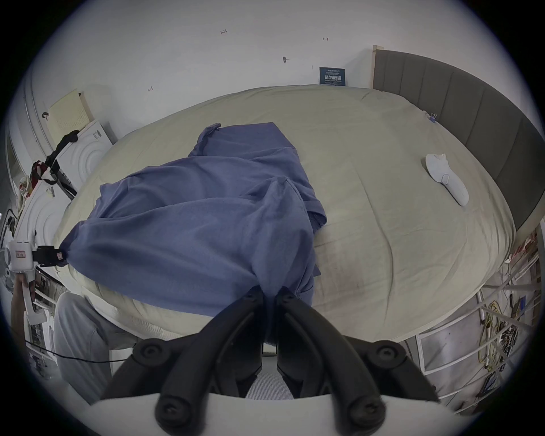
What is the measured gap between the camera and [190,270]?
15.7 centimetres

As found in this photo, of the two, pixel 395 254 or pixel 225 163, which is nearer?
pixel 395 254

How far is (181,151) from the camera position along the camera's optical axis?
1.180ft

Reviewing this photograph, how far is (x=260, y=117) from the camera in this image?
40.9 centimetres

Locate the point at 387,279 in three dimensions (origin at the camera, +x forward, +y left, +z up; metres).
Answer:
(0.143, -0.128, -0.068)

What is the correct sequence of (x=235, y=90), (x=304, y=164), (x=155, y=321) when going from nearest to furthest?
(x=155, y=321), (x=304, y=164), (x=235, y=90)

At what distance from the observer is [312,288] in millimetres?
149

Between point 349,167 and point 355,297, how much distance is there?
205 millimetres

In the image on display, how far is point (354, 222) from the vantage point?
0.190 metres

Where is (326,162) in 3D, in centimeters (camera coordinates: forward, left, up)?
(26.0, -9.4, 9.7)

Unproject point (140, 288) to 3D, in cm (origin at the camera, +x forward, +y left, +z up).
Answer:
(15.6, 17.9, -9.5)

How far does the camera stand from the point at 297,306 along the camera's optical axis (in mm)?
76

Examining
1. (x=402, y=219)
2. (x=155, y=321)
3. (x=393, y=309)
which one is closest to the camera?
(x=393, y=309)

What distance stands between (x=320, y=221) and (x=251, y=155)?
0.524 feet

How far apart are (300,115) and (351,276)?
0.420 m

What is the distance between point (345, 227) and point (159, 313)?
265mm

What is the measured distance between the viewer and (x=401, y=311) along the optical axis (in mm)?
119

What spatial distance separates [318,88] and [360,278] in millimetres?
882

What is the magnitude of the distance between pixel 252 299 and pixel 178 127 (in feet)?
2.309

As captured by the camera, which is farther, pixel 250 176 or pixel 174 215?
pixel 250 176

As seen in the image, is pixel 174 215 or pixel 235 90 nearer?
pixel 174 215

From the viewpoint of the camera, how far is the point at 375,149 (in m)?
0.268

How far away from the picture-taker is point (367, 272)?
0.152 meters
